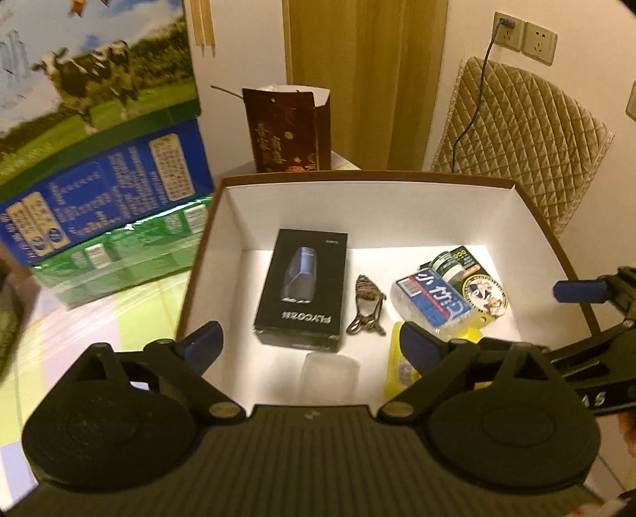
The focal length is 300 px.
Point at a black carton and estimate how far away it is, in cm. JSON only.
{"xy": [299, 311], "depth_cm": 26.5}
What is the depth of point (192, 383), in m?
0.07
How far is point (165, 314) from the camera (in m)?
0.31
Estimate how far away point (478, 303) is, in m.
0.31
